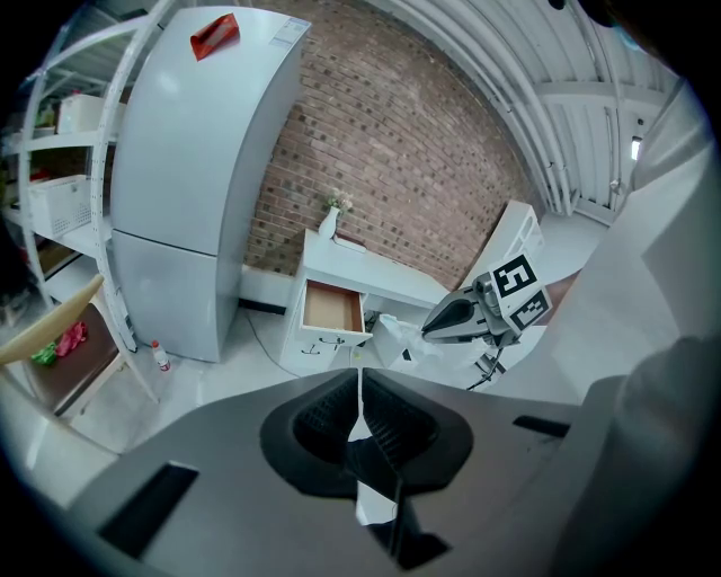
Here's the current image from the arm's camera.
more distant: point <433, 295> or point <435, 269> = Point <435, 269>.
range to point <486, 160> = 1.32m.
measured depth of point <432, 256> = 1.78m.
point <372, 314> camera range = 1.76m.
range to point <254, 344> = 1.09m.
point <254, 344>–point <432, 256> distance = 1.87m.
